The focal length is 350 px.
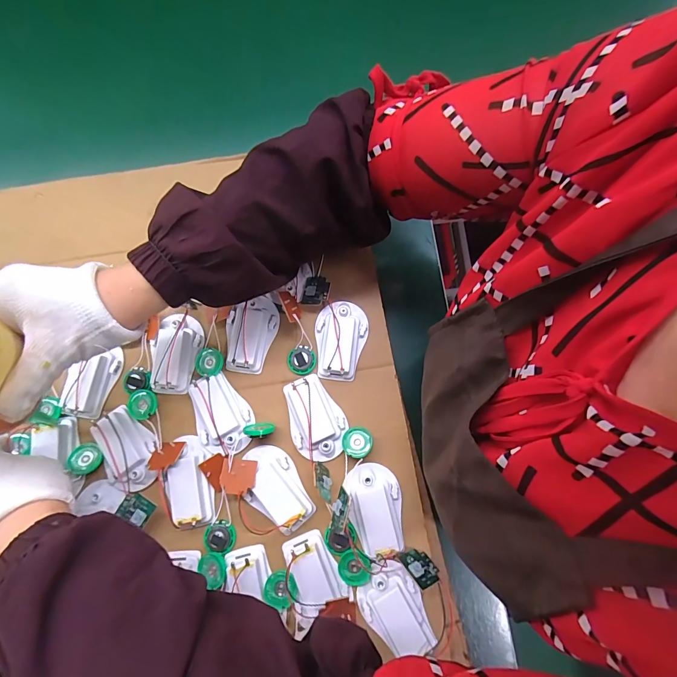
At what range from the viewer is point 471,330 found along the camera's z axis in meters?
0.256

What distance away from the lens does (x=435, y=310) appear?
41.4cm

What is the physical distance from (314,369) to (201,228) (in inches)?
6.61

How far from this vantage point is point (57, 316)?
220 millimetres

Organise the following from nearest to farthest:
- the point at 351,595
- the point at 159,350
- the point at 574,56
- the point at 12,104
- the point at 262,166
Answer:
the point at 574,56, the point at 262,166, the point at 351,595, the point at 159,350, the point at 12,104

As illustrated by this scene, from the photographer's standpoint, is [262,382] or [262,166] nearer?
[262,166]

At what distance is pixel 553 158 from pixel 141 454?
390 millimetres

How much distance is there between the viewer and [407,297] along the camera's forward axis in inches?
16.27

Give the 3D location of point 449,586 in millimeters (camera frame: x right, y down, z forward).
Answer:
(107, 239, 338)

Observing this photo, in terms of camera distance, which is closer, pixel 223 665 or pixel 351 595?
pixel 223 665

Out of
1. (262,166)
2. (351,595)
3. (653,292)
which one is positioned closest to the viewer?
(653,292)

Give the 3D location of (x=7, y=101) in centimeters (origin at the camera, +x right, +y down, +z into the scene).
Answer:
(-57.2, -40.9, 60.8)

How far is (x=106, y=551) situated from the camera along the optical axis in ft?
0.670

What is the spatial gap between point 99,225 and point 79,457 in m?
0.248

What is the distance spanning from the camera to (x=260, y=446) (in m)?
0.335

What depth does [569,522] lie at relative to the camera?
0.582 ft

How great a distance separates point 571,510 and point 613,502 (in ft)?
0.072

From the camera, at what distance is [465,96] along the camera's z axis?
0.227 meters

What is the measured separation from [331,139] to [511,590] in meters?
0.320

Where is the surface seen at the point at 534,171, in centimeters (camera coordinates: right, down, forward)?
(12.0, -10.2, 21.5)

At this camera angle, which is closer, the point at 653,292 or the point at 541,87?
the point at 653,292

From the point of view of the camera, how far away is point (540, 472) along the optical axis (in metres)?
0.192

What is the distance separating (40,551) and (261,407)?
0.605 ft
